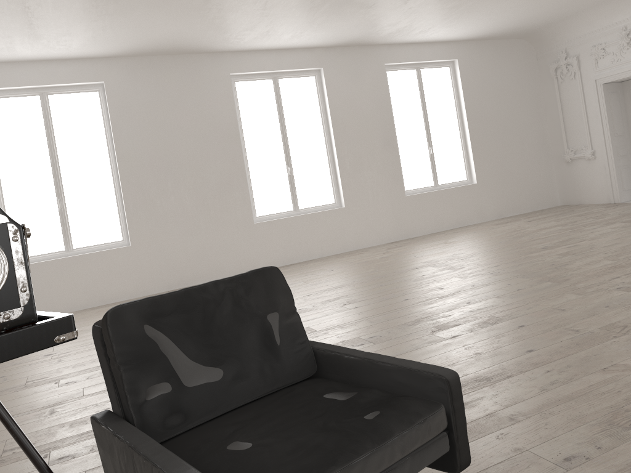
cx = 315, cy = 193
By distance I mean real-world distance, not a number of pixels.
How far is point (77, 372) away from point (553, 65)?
1100 centimetres

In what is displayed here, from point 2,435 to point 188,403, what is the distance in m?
2.39

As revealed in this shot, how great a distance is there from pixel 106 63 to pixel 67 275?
3343 millimetres

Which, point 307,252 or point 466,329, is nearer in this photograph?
point 466,329

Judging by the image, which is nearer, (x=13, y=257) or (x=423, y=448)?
(x=13, y=257)

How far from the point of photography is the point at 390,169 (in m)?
10.6

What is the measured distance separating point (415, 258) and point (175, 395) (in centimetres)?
639

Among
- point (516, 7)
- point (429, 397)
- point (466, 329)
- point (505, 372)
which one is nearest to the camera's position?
point (429, 397)

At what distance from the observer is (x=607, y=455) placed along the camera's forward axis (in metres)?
2.24

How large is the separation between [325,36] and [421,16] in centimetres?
164

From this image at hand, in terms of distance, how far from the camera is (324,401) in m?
1.95

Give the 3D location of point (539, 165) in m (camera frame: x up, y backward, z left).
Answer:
(0.60, -12.11, -4.98)

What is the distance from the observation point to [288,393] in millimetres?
2150

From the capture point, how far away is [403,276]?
6.84 metres

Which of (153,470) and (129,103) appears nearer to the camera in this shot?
(153,470)

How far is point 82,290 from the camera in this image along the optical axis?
27.2ft

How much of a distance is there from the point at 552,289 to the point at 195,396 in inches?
158

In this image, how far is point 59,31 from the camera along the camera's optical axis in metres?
7.13

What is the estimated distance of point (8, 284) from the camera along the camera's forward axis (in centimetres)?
156

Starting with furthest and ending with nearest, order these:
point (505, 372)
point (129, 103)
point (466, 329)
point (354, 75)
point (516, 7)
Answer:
point (354, 75), point (516, 7), point (129, 103), point (466, 329), point (505, 372)

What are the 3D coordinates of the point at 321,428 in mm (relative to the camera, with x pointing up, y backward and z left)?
(-743, -1717, -18)

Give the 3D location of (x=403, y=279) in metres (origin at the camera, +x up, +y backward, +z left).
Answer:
(-1.05, -6.64, -1.08)

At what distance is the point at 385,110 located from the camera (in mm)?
10598
